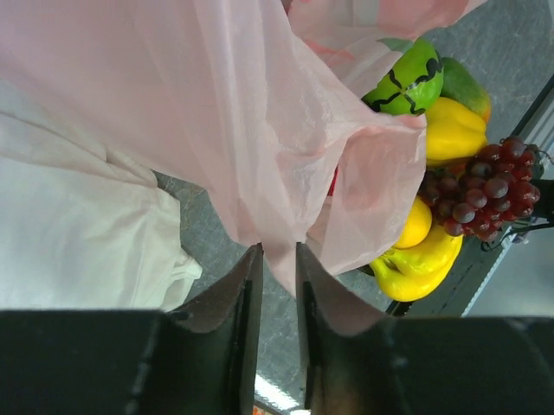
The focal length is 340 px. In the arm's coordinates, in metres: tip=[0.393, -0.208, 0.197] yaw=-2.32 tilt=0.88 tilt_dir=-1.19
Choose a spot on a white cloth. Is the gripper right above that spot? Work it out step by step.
White cloth: at (89, 225)
Spot straight below the gripper: (278, 250)
Offset right in the picture ~ -0.079 m
Offset up in the picture ~ -0.001 m
Picture right, in the arm's axes = (cos(yaw), sin(yaw)) = (cos(-2.32), sin(-2.32)) = (-0.681, -0.732)
Picture up, in the arm's axes = (-sin(yaw), cos(yaw)) = (0.732, -0.681)
Move = offset right * picture right + offset up * picture up = -0.079 * (-0.681, -0.732) + (-0.001) * (0.732, -0.681) = (0.053, 0.059) m
Target = tip + move = (0.393, -0.208) + (0.053, 0.059) = (0.446, -0.149) m
Length of the move = sqrt(0.053**2 + 0.059**2) = 0.079 m
Lined up (within 0.02 m)? 0.079 >= 0.02, so no
